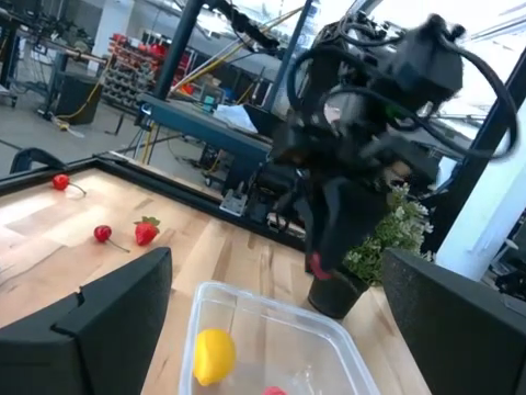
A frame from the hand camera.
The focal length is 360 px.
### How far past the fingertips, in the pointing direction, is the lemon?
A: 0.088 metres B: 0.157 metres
B

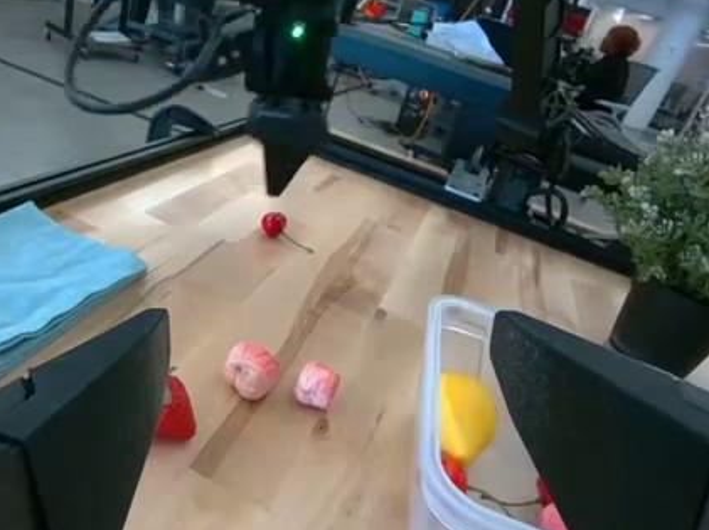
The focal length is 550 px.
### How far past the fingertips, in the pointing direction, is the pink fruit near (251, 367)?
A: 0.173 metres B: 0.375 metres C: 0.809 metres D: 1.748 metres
A

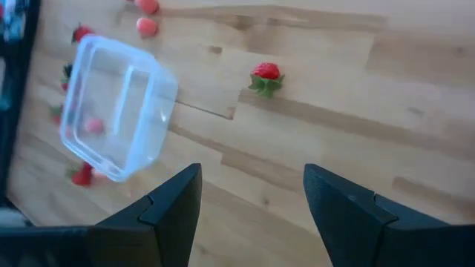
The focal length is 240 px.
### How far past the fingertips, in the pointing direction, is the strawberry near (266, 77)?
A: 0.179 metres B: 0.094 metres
A

